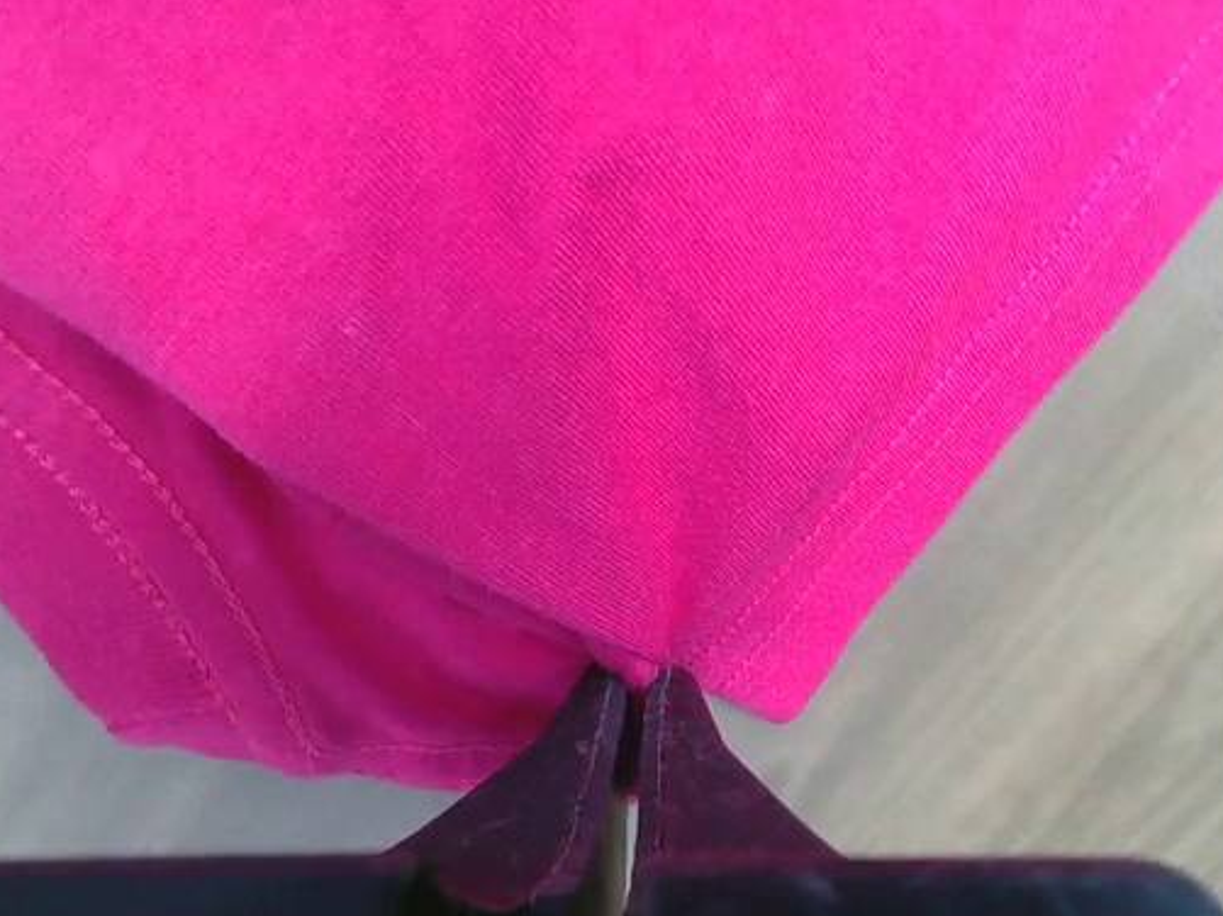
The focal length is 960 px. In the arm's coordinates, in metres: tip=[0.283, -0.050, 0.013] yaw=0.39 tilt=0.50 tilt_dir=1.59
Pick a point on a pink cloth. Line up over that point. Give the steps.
Pink cloth: pixel (388, 352)
Spot straight below the gripper: (639, 675)
Error right in the image ~ -0.031 m
Error up in the image ~ 0.054 m
Image right, in the arm's axes = (cos(yaw), sin(yaw)) = (cos(0.39), sin(0.39)) = (0.925, 0.380)
Image up, in the arm's axes = (-sin(yaw), cos(yaw)) = (-0.380, 0.925)
Move = error right * image right + error up * image up = -0.031 * (0.925, 0.380) + 0.054 * (-0.380, 0.925) = (-0.049, 0.038) m
Target = tip + move = (0.283, -0.050) + (-0.049, 0.038) = (0.234, -0.012) m
Length of the move = sqrt((-0.049)**2 + 0.038**2) = 0.062 m
Lined up before the move (within 0.02 m)? 0.062 >= 0.02, so no
